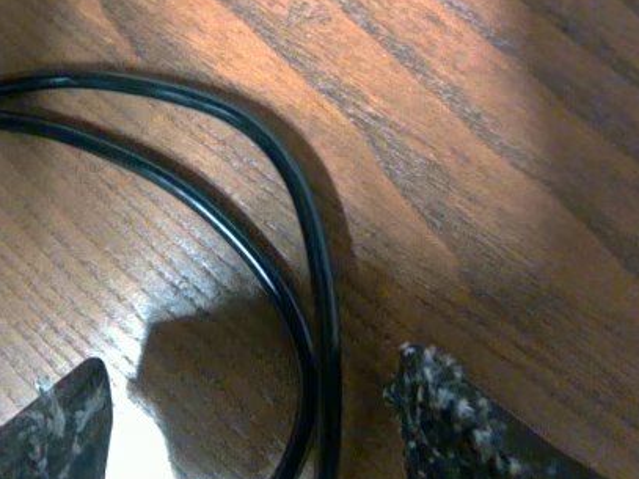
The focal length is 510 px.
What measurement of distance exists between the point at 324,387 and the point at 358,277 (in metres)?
0.02

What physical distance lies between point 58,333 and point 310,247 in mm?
57

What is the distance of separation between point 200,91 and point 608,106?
75 mm

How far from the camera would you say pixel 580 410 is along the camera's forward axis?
0.322ft

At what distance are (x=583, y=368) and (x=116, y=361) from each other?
0.09 meters

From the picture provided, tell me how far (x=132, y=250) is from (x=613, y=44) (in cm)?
9.8

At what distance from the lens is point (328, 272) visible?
99 millimetres

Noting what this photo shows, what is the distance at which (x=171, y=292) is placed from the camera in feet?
0.33

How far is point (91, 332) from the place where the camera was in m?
0.10

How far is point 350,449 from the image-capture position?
3.94 inches

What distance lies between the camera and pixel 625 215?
9.8 centimetres

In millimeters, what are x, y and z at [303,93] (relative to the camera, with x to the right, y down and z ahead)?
(-3, -29, 100)

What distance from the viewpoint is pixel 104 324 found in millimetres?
102

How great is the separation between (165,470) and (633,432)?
3.41 inches

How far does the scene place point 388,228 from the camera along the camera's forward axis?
0.10 meters

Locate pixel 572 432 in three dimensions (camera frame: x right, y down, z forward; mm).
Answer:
(44, 34, 98)

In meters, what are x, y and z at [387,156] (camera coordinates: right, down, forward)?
(0.012, -0.016, 0.099)

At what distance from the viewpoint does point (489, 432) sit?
70 millimetres
